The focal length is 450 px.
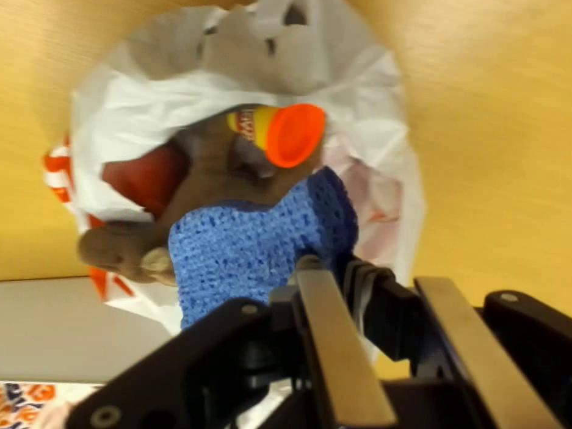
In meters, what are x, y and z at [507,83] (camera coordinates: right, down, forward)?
(0.163, -0.097, 0.347)

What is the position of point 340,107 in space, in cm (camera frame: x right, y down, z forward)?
(3.5, -7.1, 30.0)

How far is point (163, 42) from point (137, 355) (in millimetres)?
383

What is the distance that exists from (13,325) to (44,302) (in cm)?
4.8

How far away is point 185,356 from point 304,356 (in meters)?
0.03

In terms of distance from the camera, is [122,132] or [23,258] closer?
[122,132]

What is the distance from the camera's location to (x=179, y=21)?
289 mm

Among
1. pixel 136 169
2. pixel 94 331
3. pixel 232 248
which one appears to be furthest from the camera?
pixel 94 331

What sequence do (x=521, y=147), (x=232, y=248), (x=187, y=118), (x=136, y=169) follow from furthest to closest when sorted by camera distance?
(x=521, y=147) > (x=136, y=169) > (x=187, y=118) > (x=232, y=248)

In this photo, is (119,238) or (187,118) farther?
(119,238)

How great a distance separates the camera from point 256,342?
0.368ft

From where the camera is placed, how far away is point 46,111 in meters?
0.41

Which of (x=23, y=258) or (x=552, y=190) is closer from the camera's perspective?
(x=552, y=190)

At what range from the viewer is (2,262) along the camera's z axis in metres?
0.62

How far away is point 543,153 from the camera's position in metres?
0.40

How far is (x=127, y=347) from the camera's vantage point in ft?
1.75

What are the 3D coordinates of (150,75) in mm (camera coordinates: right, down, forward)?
(-80, -82, 258)

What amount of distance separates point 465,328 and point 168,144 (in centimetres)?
28.7

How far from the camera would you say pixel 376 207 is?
386 millimetres

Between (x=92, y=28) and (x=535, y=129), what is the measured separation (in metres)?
0.36

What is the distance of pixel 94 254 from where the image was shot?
33.2cm

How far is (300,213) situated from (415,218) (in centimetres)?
24.4

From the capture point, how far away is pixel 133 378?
0.09 m
